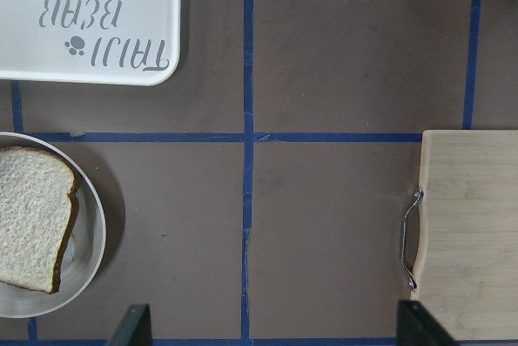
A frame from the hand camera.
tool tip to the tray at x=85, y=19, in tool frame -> Estimate: 173 mm to the left, 184 mm up and 271 mm forward.
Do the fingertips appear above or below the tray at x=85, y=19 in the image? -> In the image, the fingertips are below the tray at x=85, y=19.
